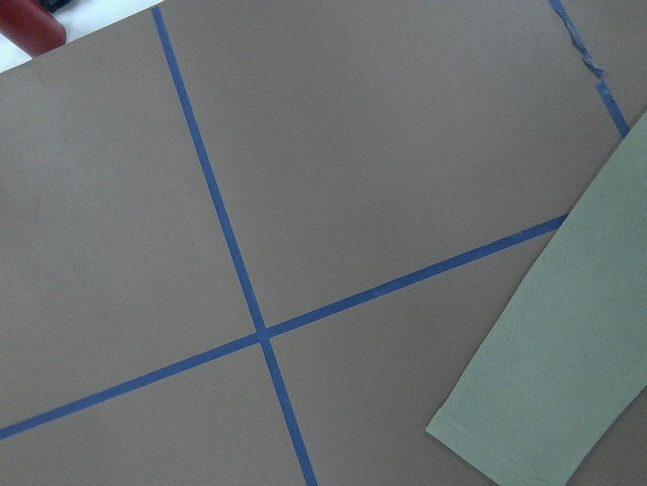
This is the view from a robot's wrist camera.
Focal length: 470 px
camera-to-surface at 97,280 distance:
49.5 cm
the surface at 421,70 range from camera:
49.0 cm
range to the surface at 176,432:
45.8 cm
